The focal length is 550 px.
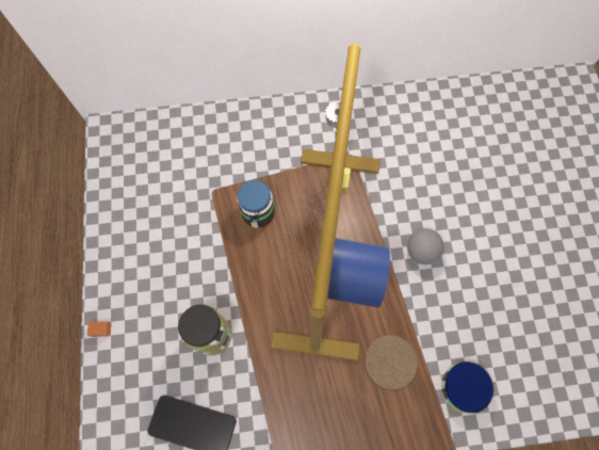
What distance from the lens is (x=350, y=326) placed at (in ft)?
3.363

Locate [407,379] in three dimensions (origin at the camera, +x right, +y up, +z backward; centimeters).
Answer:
(19.3, -27.4, -99.0)

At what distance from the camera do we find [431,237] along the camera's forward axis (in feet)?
3.301

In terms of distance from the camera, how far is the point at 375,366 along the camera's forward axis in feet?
3.275

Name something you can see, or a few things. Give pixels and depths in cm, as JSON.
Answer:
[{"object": "phone", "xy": [192, 426], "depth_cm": 97.0}, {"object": "can", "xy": [467, 387], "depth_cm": 95.4}, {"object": "ball", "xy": [425, 246], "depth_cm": 100.2}, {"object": "jar", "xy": [205, 330], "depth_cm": 89.5}]

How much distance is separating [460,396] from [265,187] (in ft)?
1.636

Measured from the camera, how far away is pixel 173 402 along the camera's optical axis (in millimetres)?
983

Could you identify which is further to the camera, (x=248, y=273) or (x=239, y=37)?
(x=248, y=273)

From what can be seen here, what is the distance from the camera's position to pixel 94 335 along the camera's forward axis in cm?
101.2

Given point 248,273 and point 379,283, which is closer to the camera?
point 379,283

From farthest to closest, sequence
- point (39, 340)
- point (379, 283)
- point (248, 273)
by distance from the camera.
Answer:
point (39, 340)
point (248, 273)
point (379, 283)

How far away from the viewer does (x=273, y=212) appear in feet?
3.509

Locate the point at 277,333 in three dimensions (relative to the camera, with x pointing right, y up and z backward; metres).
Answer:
(-0.039, -0.195, -1.012)

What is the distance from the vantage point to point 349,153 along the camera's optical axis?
1.137 metres

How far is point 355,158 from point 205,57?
35.3cm

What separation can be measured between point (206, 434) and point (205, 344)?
18.3 cm

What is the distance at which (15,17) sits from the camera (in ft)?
2.908

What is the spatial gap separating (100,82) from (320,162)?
0.454 m
